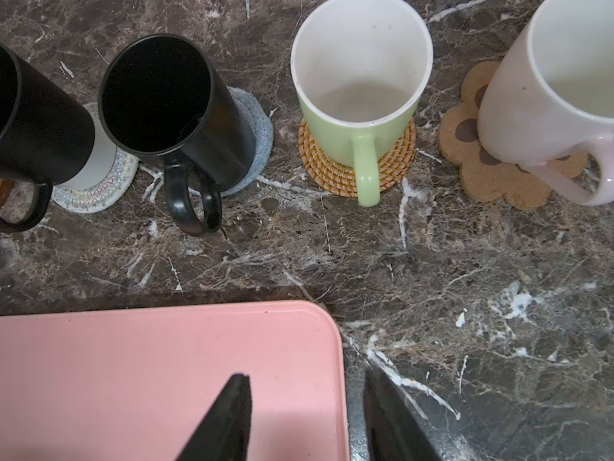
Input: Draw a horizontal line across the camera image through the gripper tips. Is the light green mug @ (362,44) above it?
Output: Yes
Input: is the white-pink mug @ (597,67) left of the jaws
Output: No
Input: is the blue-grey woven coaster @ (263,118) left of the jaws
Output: Yes
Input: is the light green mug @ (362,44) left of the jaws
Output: No
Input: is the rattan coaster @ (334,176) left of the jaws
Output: No
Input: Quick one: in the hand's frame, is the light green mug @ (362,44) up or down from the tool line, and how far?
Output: 0.088 m up
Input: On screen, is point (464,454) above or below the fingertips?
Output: Below
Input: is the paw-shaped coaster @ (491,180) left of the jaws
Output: No
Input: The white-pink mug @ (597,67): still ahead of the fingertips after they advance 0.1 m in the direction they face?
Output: Yes
